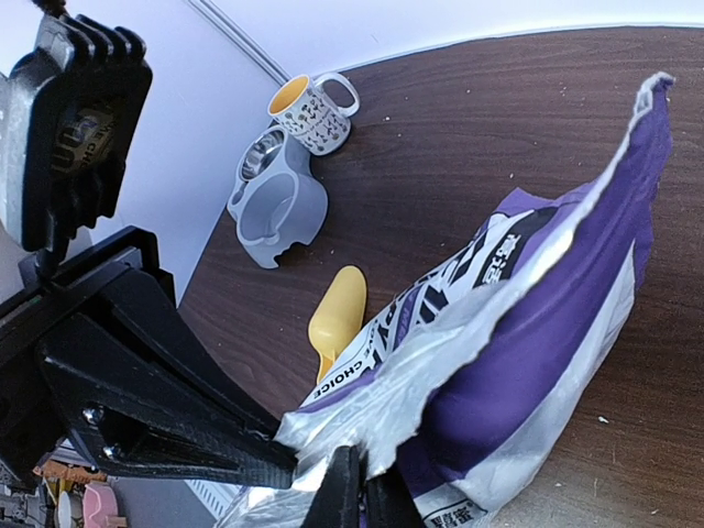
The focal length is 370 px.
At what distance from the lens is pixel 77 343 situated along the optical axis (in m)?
0.080

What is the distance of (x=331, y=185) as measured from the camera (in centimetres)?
57.1

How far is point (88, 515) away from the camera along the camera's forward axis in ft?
1.626

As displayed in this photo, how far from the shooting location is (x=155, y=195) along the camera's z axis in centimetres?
69.0

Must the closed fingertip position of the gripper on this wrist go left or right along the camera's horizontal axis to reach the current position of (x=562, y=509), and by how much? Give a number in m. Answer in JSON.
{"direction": "right", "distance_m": 0.165}

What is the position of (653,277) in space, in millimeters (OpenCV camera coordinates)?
(263, 15, 258)

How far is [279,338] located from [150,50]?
65.9 centimetres

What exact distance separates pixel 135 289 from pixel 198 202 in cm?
72.9

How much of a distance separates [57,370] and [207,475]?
0.190 feet

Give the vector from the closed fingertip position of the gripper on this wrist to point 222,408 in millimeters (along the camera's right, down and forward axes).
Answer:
(-40, -13, 4)

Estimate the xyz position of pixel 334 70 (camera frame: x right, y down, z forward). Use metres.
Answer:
(-0.050, -0.426, 0.762)

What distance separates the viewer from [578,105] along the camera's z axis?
374mm

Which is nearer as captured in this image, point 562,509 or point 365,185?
point 562,509

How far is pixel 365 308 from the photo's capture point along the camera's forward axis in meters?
0.432

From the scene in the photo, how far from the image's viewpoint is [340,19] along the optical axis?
24.87 inches

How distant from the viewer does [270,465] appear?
9.1cm

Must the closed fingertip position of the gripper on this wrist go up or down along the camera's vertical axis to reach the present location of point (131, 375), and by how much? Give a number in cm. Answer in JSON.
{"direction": "up", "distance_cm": 2.4}

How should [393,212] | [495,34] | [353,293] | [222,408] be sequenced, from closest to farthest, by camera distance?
[222,408], [353,293], [393,212], [495,34]

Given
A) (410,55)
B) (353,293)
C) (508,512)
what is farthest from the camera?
(410,55)

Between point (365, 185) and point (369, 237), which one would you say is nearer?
point (369, 237)

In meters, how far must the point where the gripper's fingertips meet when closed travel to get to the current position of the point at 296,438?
0.020

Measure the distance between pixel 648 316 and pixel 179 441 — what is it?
1.121 ft

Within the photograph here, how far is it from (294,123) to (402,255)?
280 millimetres

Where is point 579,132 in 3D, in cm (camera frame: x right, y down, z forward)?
(25.5, -14.8, 36.0)

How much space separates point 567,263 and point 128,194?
77.5cm

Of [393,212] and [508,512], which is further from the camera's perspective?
[393,212]

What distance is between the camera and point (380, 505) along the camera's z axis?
0.063 m
